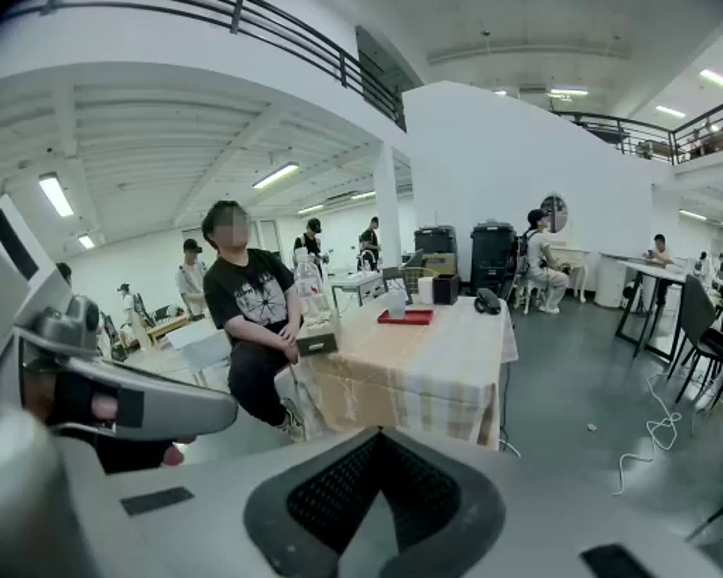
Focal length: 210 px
Of the cup at (394, 304) and the spot at (287, 139), the one with the larger depth is the spot at (287, 139).
From where the picture was taken, the spot at (506, 199) is about 2.66 meters away.
The spot at (305, 205) sits deeper in the scene than the spot at (500, 297), by 2.56 meters.
The range from the camera to the spot at (502, 201) is 2.70 meters.
From the viewpoint of this photo, the spot at (514, 393) is 1.02 meters away.
The scene depth at the spot at (551, 236) is 2.41 meters.
